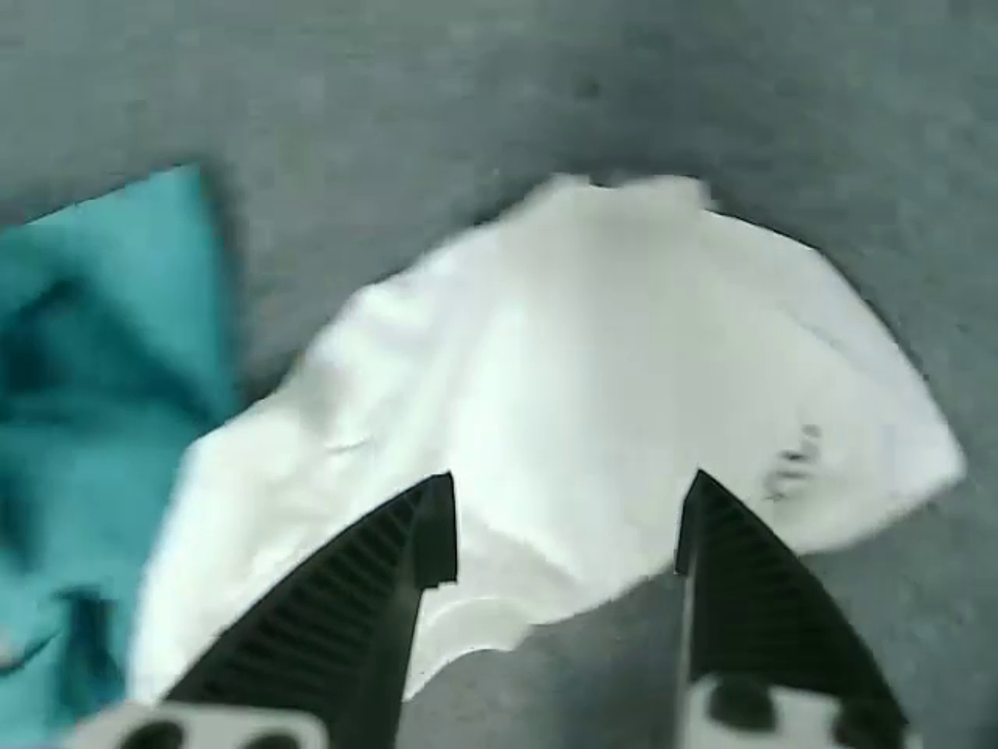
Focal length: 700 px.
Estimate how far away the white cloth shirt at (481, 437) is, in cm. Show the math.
True span ~ 25.0 cm
Opposite edges: (156, 551), (863, 305)
Span in the image = sqrt((863 - 156)**2 + (551 - 305)**2) = 749 px
Depth = focal length * true span / span in the image = 700 * 25.0 / 749 = 23.4 cm
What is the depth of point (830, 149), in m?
0.259
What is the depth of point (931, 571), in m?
0.261
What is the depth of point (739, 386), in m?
0.245
